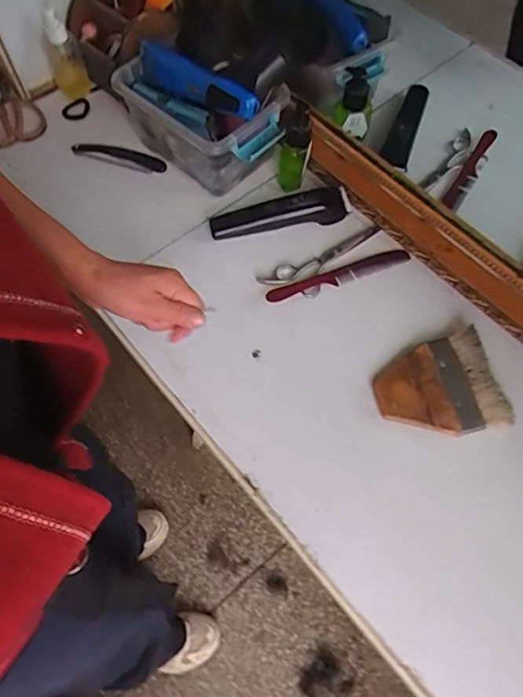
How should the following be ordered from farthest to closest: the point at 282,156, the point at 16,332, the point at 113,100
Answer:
the point at 113,100 → the point at 282,156 → the point at 16,332

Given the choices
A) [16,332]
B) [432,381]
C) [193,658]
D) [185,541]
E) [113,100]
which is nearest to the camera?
[16,332]

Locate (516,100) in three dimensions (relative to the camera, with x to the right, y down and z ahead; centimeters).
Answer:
(37.3, -36.4, 79.6)

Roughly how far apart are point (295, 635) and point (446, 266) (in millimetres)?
865

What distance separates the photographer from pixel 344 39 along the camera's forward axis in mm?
688

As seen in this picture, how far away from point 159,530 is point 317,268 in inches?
30.09

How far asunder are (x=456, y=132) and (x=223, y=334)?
0.456 metres

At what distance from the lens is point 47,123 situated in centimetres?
78.1

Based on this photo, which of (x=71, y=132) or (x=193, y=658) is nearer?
(x=71, y=132)

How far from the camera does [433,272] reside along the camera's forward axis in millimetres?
650

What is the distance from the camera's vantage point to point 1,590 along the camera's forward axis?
0.725 ft

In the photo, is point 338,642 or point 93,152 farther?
point 338,642

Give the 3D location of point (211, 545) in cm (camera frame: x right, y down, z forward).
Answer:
(-11.1, 44.1, 121.4)

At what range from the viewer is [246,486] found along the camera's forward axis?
0.539m

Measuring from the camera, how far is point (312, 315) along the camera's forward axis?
0.628 meters

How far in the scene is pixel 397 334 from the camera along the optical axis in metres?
0.608

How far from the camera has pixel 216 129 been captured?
0.649 metres

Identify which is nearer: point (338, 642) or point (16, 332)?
point (16, 332)

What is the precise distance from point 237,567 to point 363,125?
0.925m

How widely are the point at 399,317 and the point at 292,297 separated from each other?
12.5 centimetres

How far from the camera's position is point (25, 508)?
23.9 centimetres

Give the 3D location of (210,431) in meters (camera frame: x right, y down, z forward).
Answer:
(-0.053, 0.086, 0.563)

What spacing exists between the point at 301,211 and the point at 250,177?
9.9 cm
